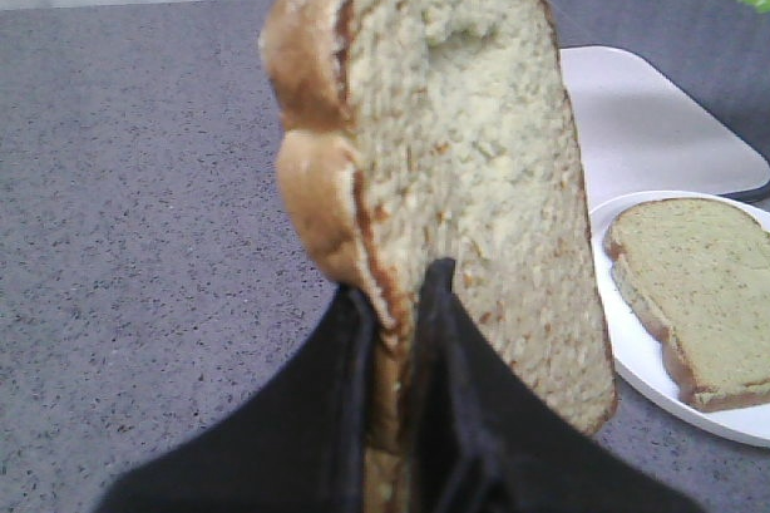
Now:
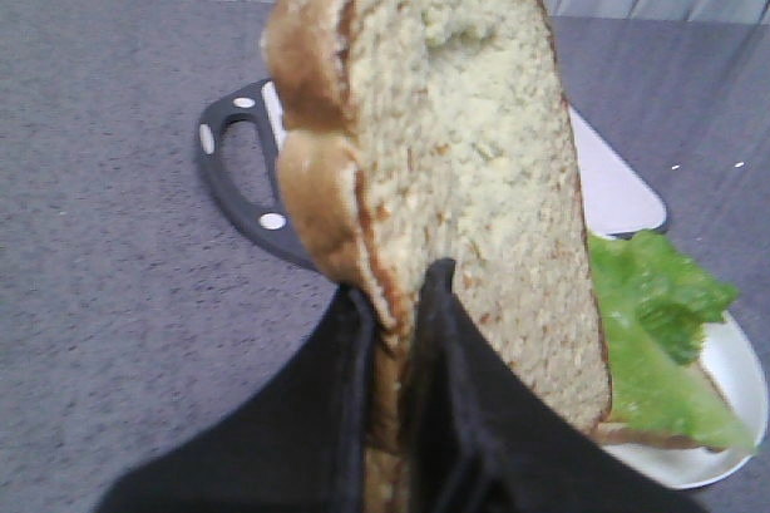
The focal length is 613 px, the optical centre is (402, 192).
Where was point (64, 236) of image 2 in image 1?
[174, 228]
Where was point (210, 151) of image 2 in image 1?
hidden
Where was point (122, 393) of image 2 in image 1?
[242, 370]
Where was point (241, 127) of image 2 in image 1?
hidden
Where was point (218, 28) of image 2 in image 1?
hidden
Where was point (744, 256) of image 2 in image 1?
out of view
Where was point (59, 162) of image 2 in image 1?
[162, 161]
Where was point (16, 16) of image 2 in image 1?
[109, 30]
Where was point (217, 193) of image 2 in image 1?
hidden
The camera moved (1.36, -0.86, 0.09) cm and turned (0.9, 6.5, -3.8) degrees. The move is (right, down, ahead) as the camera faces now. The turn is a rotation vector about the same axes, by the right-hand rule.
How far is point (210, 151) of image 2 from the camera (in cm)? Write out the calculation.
Match in image 1: hidden, so can't triangulate
Estimated depth ≈ 42.8 cm
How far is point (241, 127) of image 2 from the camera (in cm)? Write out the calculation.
Match in image 1: hidden, so can't triangulate
Estimated depth ≈ 49.2 cm
